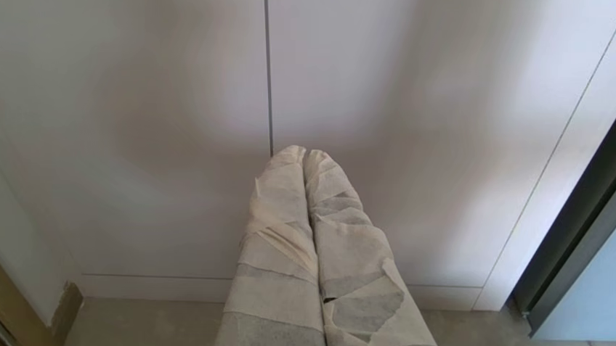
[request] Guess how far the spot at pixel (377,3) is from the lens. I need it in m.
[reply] 0.624 meters
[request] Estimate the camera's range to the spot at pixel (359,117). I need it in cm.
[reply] 75.0 centimeters
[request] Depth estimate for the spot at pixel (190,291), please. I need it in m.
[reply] 1.111 meters
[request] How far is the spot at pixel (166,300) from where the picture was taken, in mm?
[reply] 1126 millimeters
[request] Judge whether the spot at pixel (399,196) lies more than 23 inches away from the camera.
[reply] Yes
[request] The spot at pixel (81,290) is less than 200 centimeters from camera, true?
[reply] Yes
